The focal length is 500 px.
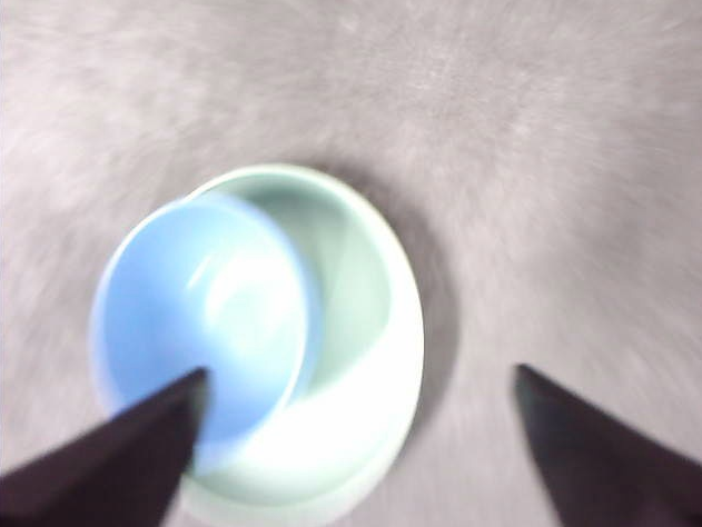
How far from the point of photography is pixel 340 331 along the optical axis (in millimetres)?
277

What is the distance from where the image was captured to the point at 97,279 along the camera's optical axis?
0.368 m

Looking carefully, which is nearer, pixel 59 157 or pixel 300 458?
pixel 300 458

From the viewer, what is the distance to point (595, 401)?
227 millimetres

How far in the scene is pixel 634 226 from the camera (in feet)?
0.742

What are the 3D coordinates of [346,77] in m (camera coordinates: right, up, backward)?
(-0.003, 0.110, -0.295)

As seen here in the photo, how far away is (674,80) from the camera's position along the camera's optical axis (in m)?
0.224

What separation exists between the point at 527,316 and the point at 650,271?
0.184 ft

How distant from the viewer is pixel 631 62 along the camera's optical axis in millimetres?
232

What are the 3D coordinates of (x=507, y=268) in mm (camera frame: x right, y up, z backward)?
(78, -2, -248)

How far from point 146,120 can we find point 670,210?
32.9 centimetres

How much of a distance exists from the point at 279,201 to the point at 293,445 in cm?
14.2

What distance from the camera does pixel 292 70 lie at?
0.312 m

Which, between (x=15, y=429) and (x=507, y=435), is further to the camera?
(x=15, y=429)

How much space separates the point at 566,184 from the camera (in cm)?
24.0

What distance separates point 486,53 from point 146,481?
0.818ft

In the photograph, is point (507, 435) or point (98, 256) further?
point (98, 256)

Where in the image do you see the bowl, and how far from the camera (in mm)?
[201,300], 301 mm
